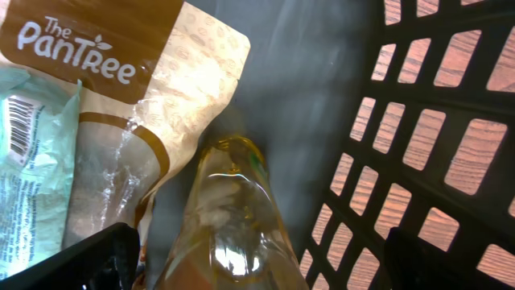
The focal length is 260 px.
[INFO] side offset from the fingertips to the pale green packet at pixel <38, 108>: left by 9.5 cm
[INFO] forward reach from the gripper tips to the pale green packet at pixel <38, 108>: 3.7 cm
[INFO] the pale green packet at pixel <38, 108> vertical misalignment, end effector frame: up by 3.7 cm
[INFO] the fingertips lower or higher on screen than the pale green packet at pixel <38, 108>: lower
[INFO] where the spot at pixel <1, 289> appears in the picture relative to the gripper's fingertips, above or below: below
